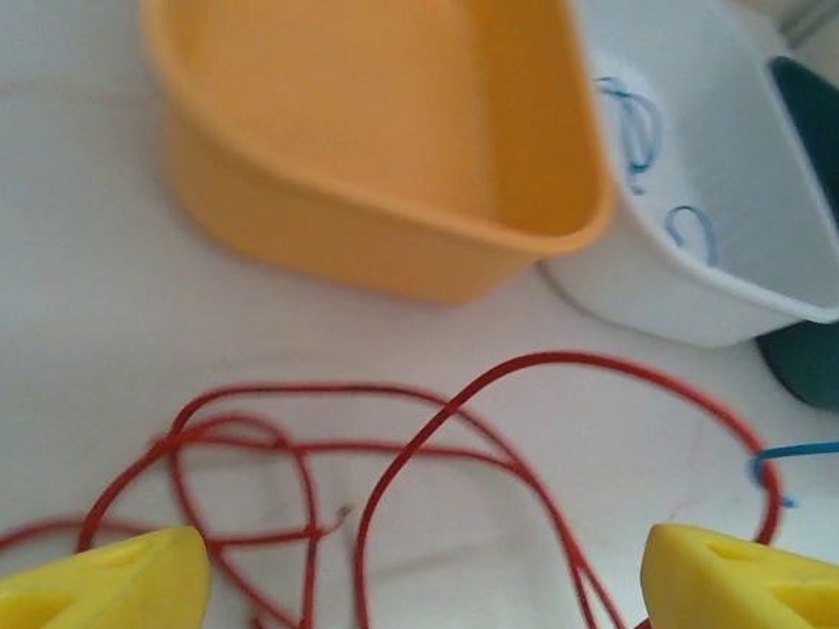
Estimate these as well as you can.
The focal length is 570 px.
<question>Tell me the sideways distance I'd have to cover to line up with the white bin @ (733, 161). Answer in inches. Just the number. Positive means right.</question>
<answer>7.7</answer>
<question>What vertical correction in the tool frame aligns the tool tip with the orange bin @ (400, 147) (inches)? Just the number. Positive means up.</question>
<answer>1.6</answer>
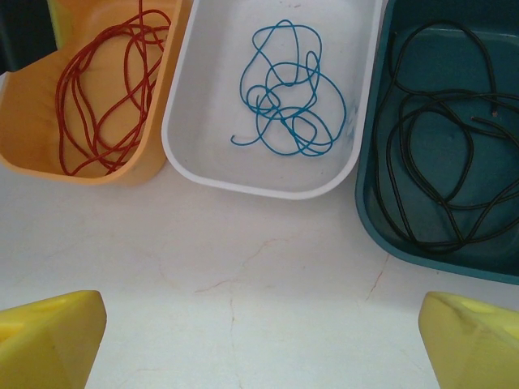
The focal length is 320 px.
<question>Tell me the sideways distance I'd have to cover to line up with the orange bin @ (29, 133). Answer in inches. Just the number. Use signs: + is right.</question>
<answer>-9.3</answer>
<question>What vertical correction in the tool frame aligns the tool tip with the teal tray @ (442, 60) (inches)? Just the number. Positive means up.</question>
<answer>2.0</answer>
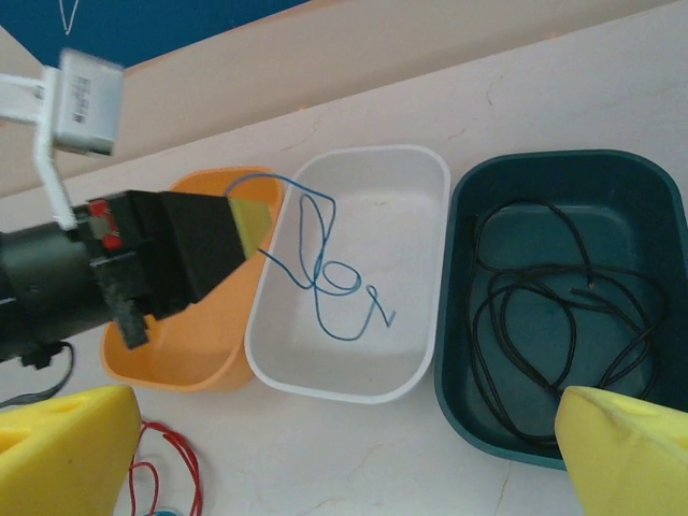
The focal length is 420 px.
<question>Tell me the sideways distance I'd have to cover to line up with the white tray @ (390, 188). Answer in inches. Just the number. Use signs: + is right.</question>
<answer>1.9</answer>
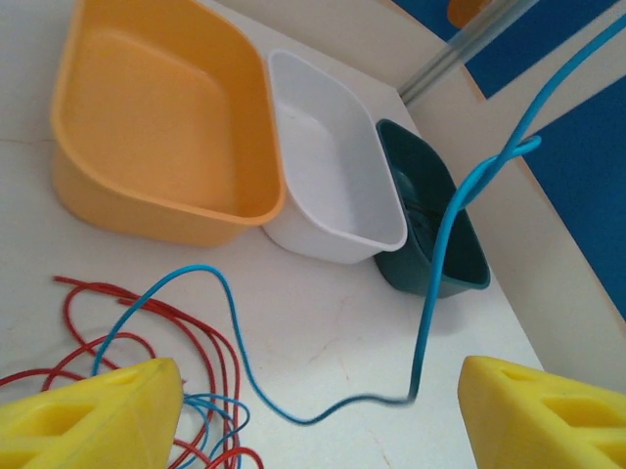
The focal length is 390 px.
<question>Tell me the sideways distance I'd have to cover to line up with the orange bin @ (168, 156). Answer in inches. Just the number. Count right as positive.</question>
<answer>-5.1</answer>
